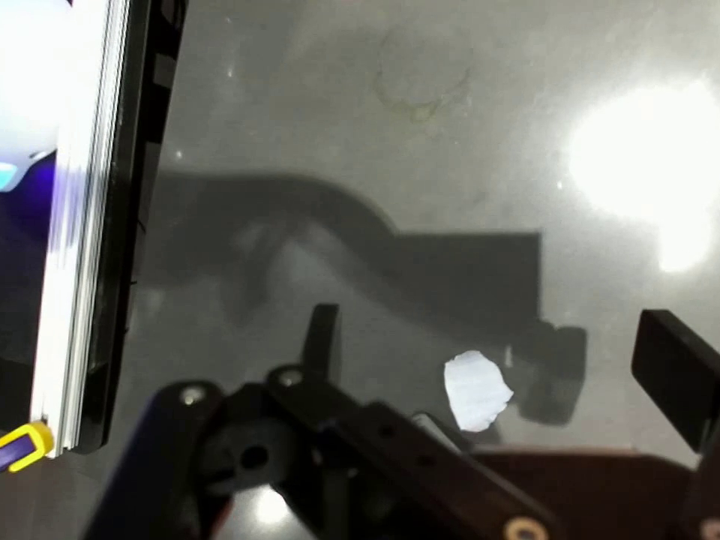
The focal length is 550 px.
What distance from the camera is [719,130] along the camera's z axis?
0.845 ft

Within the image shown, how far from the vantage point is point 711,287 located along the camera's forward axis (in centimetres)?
26.6

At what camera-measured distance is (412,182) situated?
0.299 meters

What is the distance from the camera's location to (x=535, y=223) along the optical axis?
0.285 m

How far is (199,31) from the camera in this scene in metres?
0.321

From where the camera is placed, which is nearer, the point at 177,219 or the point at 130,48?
the point at 177,219

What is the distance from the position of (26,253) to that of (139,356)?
181 mm

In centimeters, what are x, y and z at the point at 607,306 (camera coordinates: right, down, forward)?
(12.9, 1.9, 28.0)

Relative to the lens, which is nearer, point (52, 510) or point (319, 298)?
point (319, 298)

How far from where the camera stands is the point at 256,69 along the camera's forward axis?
31.5 cm

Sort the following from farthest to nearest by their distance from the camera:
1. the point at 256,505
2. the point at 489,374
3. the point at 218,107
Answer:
the point at 256,505, the point at 218,107, the point at 489,374

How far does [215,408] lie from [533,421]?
9.22 inches

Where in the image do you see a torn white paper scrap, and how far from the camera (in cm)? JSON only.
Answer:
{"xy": [477, 391], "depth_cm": 30.3}

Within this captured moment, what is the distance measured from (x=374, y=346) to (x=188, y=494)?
0.763 feet

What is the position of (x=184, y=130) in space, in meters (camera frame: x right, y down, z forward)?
(-0.103, -0.082, 0.330)

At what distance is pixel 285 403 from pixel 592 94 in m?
0.239

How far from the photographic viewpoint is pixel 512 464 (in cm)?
9.2

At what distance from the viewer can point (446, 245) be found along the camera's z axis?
0.978 feet
